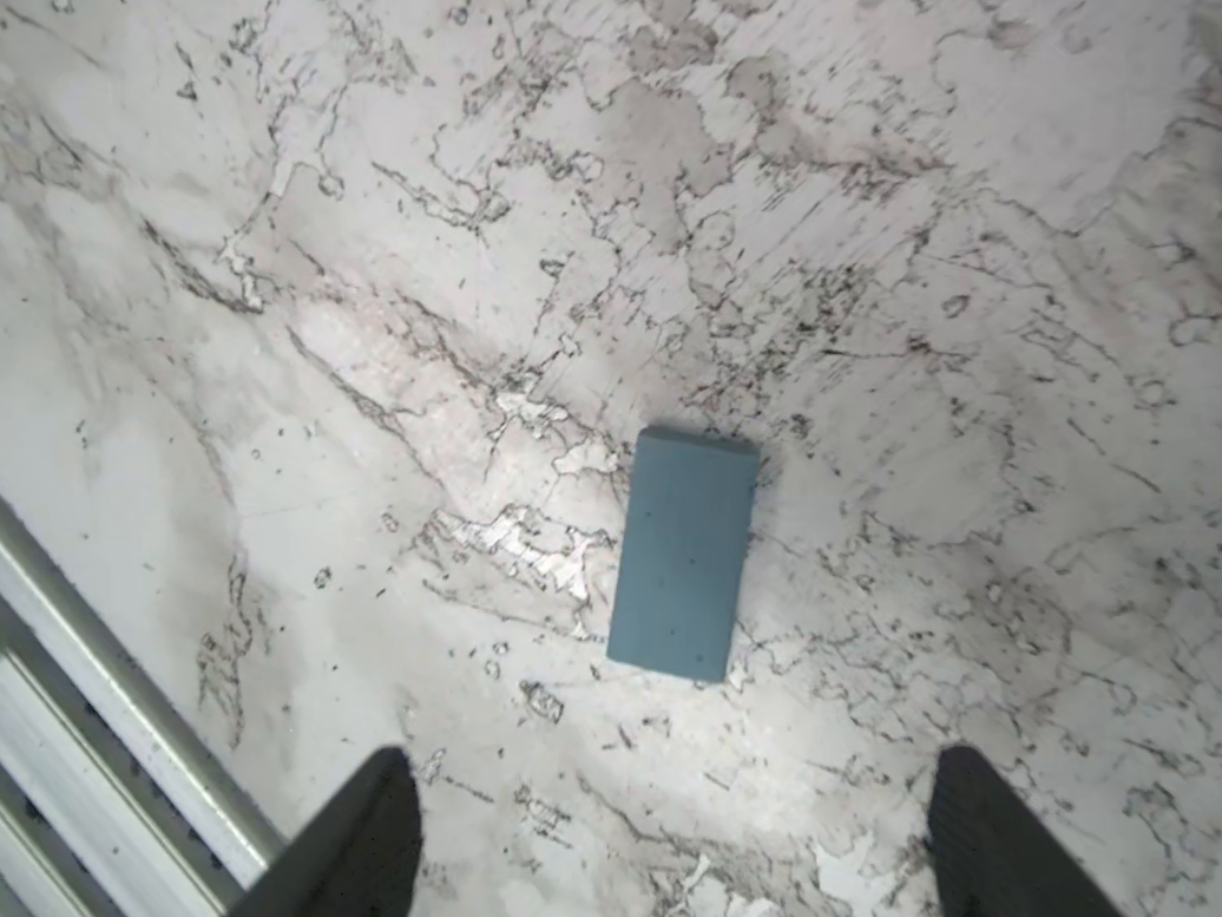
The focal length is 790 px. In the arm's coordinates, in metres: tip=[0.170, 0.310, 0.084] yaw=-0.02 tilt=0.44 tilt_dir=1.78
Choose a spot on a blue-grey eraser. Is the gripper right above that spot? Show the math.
Blue-grey eraser: pixel (689, 476)
Going straight down, the gripper lands at: (719, 615)
Error right in the image ≈ -0.007 m
Error up in the image ≈ 0.026 m
Image right, in the arm's axes = (cos(yaw), sin(yaw)) = (cos(-0.02), sin(-0.02)) = (1.000, -0.020)
Image up, in the arm's axes = (-sin(yaw), cos(yaw)) = (0.020, 1.000)
Move = error right · image right + error up · image up = -0.007 · (1.000, -0.020) + 0.026 · (0.020, 1.000) = (-0.006, 0.026) m
Target = tip + move = (0.170, 0.310) + (-0.006, 0.026) = (0.164, 0.336) m
Distance to move = √((-0.006)² + 0.026²) = 0.027 m
Lined up (within 0.02 m)? 0.027 ≥ 0.02, so no
